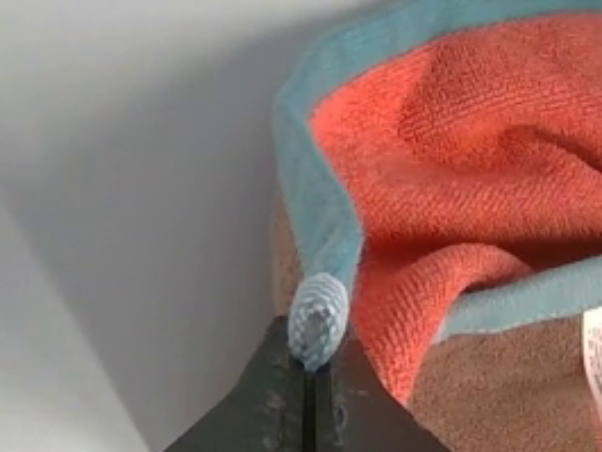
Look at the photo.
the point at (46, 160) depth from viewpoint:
188 millimeters.
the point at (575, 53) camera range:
241 millimeters.
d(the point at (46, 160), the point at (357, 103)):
74 millimeters.
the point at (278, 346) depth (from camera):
125 millimeters.
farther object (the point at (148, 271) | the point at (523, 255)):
The point at (523, 255).
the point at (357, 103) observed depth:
213 millimeters.
